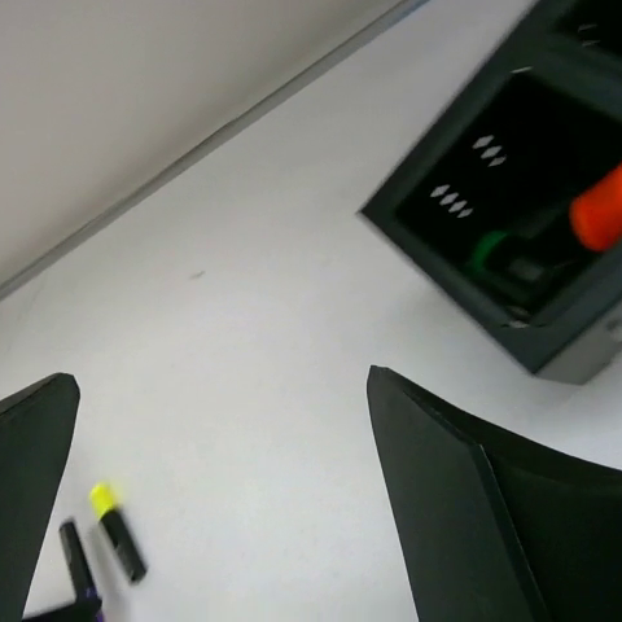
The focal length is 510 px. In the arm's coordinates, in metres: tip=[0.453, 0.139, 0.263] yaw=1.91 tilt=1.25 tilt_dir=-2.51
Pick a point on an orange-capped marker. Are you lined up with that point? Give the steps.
Orange-capped marker: pixel (609, 207)
Where the gripper would land, going straight down: (482, 417)
Error right in the picture: about 0.091 m
Error up in the picture: about 0.070 m
Picture right, in the arm's axes = (cos(yaw), sin(yaw)) = (cos(1.91), sin(1.91)) = (-0.333, 0.943)
Picture up, in the arm's axes = (-sin(yaw), cos(yaw)) = (-0.943, -0.333)
Move = error right * picture right + error up * picture up = 0.091 * (-0.333, 0.943) + 0.070 * (-0.943, -0.333) = (-0.096, 0.063) m
Goal = tip + move = (0.453, 0.139) + (-0.096, 0.063) = (0.357, 0.202) m
Distance to move = sqrt((-0.096)^2 + 0.063^2) = 0.115 m
Lined up (within 0.02 m)? 0.115 >= 0.02, so no
